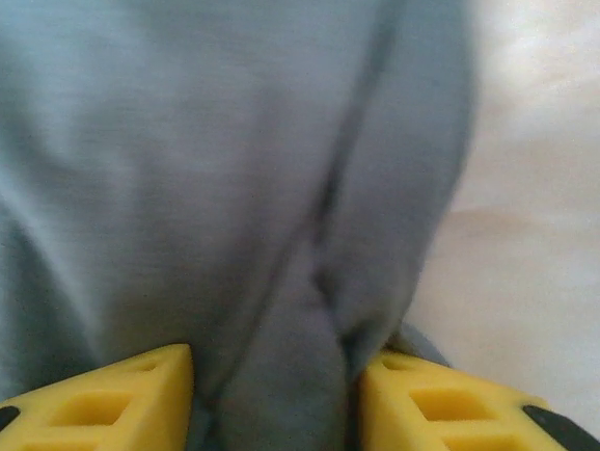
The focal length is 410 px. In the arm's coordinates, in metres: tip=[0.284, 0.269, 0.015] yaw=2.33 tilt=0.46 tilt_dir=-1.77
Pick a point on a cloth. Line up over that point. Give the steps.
Cloth: pixel (156, 182)
Spot straight below the gripper: (270, 364)
Offset right in the image ≈ -0.023 m
Offset up in the image ≈ 0.041 m
Image right, in the arm's axes = (cos(yaw), sin(yaw)) = (cos(2.33), sin(2.33)) = (-0.688, 0.725)
Image up, in the arm's axes = (-sin(yaw), cos(yaw)) = (-0.725, -0.688)
Move = offset right × image right + offset up × image up = -0.023 × (-0.688, 0.725) + 0.041 × (-0.725, -0.688) = (-0.014, -0.045) m
New position = tip + move = (0.284, 0.269) + (-0.014, -0.045) = (0.270, 0.224) m
Distance to move = √((-0.014)² + (-0.045)²) = 0.047 m
Lined up before moving (within 0.02 m)? 0.047 ≥ 0.02, so no
